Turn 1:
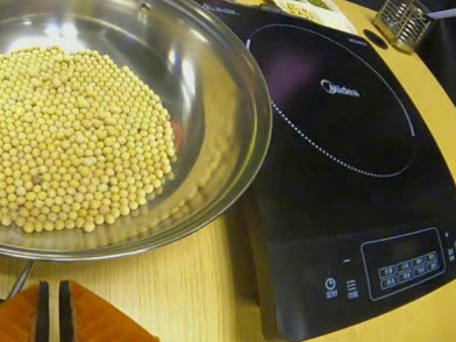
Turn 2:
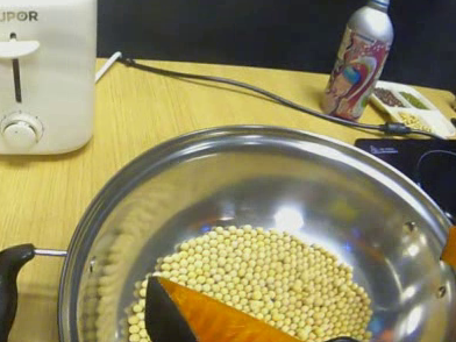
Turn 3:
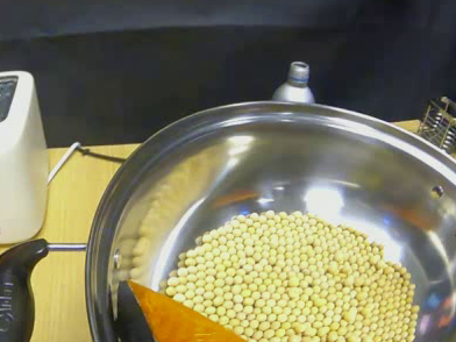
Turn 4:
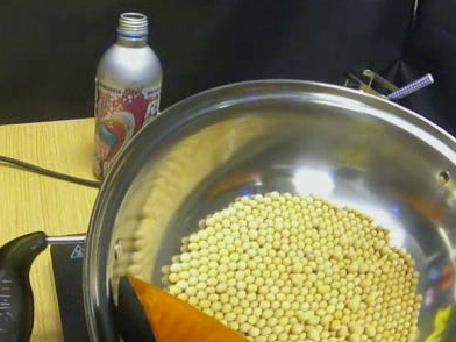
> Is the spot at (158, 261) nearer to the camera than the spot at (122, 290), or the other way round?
the spot at (122, 290)
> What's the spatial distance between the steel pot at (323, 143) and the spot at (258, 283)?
106 mm
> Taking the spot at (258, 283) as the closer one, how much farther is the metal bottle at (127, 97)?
94 mm
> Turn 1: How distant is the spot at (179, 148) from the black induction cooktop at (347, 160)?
123 mm
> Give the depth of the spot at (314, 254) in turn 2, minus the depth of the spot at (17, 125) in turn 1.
62 mm
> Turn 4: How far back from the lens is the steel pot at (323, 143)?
242 mm
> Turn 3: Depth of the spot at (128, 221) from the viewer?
161 mm
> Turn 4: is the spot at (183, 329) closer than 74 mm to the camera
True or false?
false
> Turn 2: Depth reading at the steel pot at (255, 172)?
261 mm
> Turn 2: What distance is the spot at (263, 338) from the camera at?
116 mm
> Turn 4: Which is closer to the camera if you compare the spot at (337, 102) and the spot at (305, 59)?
the spot at (337, 102)
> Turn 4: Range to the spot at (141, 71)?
287 mm
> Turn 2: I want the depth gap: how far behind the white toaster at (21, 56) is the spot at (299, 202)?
85 mm
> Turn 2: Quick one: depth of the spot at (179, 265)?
225 mm
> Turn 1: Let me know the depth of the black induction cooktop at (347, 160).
264 mm
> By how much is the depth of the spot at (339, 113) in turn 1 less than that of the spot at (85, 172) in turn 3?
181 mm
